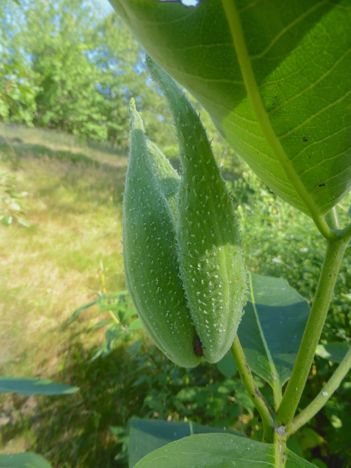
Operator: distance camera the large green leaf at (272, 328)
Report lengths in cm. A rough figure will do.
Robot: Estimated at 22 cm.
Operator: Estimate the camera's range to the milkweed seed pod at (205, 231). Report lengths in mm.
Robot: It's about 132 mm away.
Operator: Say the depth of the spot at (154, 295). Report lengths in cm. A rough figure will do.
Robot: I'd say 14 cm.
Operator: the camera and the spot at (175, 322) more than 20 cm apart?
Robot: no
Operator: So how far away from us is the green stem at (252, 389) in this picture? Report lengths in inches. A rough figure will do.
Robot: 6 in.
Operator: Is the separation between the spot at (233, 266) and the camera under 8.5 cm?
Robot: no
